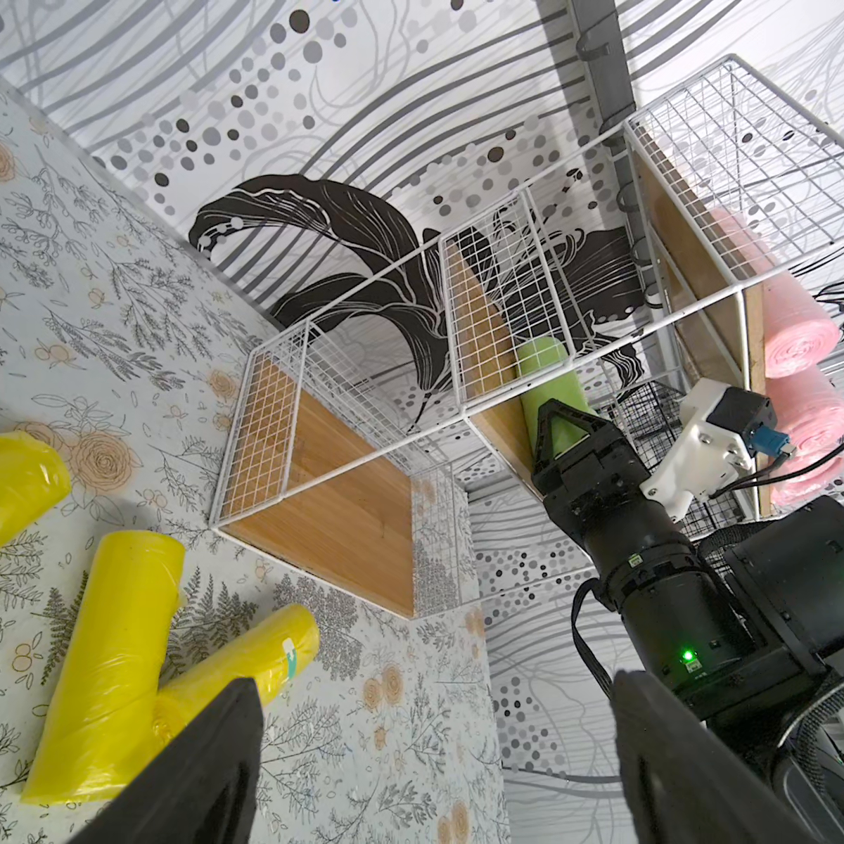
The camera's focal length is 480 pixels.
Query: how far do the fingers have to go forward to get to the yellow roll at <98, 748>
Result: Around 8.4 cm forward.
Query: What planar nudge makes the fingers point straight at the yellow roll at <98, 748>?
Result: Approximately 17.0 cm left and 15.9 cm down.
